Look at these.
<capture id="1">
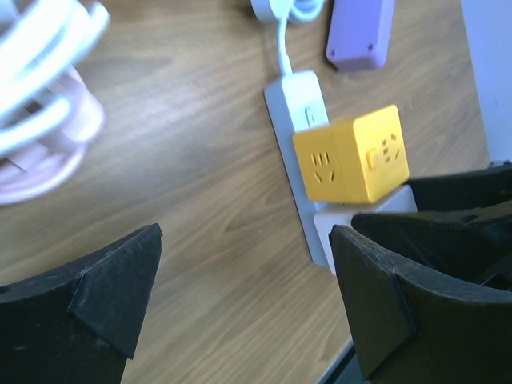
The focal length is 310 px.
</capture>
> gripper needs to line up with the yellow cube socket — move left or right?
right
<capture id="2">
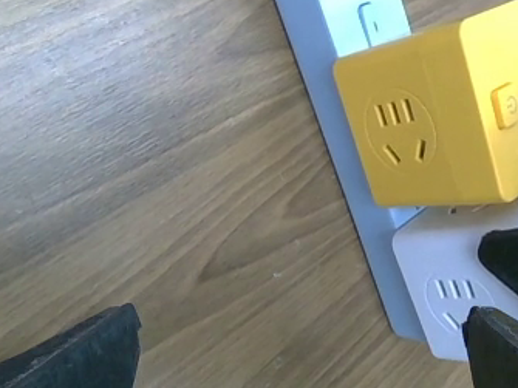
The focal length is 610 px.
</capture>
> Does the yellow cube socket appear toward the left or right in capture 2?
right
